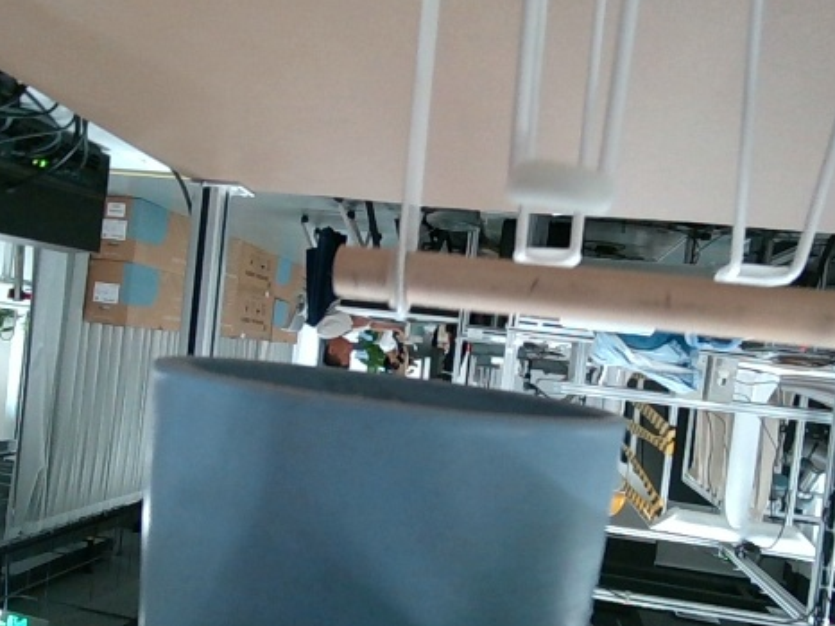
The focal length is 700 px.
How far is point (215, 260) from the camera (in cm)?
91.7
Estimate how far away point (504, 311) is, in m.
0.175
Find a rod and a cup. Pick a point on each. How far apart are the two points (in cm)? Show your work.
Rod: at (662, 302), depth: about 16.5 cm
Cup: at (375, 582), depth: about 10.0 cm
Gap in the image plane: about 8.0 cm
Depth gap = 16.5 - 10.0 = 6.5 cm
Total distance = sqrt(gap in the image plane^2 + depth gap^2) = sqrt(8.0^2 + 6.5^2) = 10.3 cm
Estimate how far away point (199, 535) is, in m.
0.107
